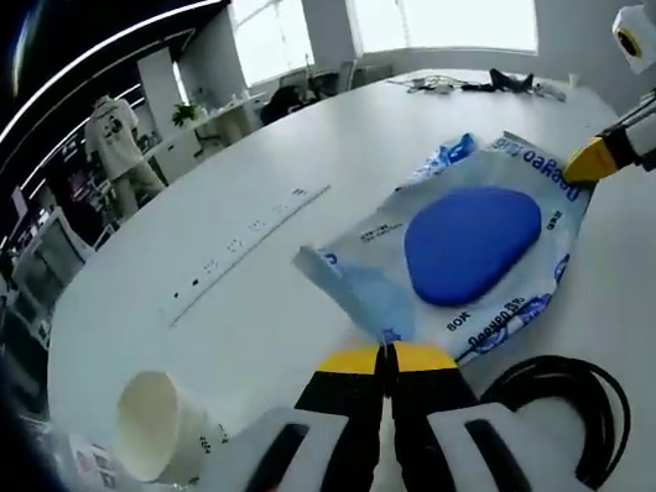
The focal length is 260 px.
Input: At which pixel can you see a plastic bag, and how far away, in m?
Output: (475, 245), 0.138 m
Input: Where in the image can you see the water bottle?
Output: Not in the image.
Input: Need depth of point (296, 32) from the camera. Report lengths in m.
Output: 2.422
